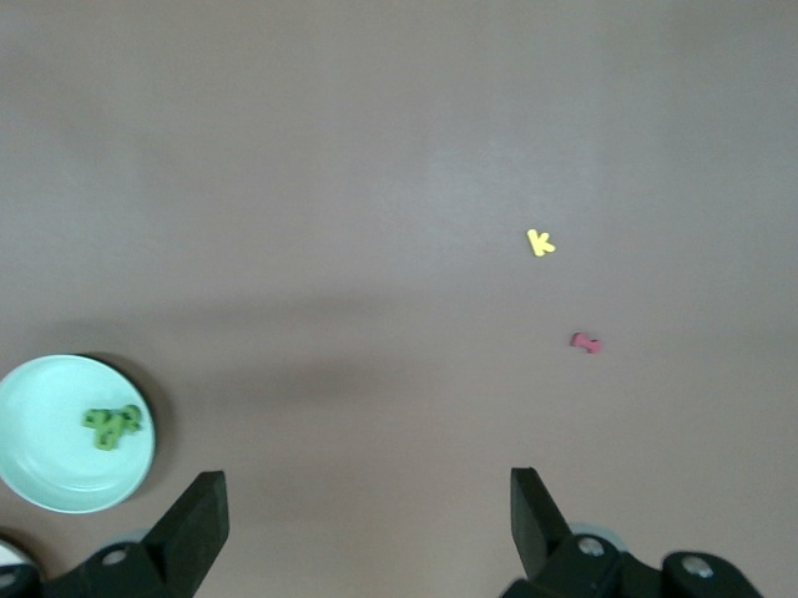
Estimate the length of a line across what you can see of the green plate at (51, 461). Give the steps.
True span ≈ 19.4 cm
Edge pixels: (77, 356), (77, 512)
Span in the image = 512 - 356 = 156 px
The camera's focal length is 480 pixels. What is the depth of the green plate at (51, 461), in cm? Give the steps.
Depth = focal length × true span / span in the image = 480 × 19.4 / 156 = 59.7 cm
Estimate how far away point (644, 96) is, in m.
0.56
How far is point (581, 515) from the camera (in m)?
0.62
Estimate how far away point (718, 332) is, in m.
0.59
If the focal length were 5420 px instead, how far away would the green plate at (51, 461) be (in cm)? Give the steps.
Depth = focal length × true span / span in the image = 5420 × 19.4 / 156 = 674.0 cm
